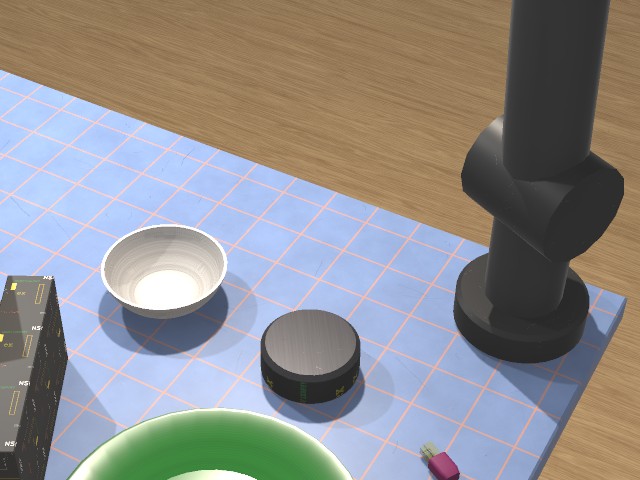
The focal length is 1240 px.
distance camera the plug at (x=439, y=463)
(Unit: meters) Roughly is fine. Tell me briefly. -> 0.98 m or so.
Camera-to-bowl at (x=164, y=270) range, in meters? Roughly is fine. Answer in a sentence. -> Its depth is about 1.15 m.
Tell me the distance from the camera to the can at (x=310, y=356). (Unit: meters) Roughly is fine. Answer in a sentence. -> That's 1.03 m.
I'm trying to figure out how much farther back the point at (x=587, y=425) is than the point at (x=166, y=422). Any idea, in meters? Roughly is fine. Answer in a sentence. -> The gap is 1.19 m.
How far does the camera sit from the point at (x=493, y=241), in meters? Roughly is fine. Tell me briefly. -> 1.05 m.
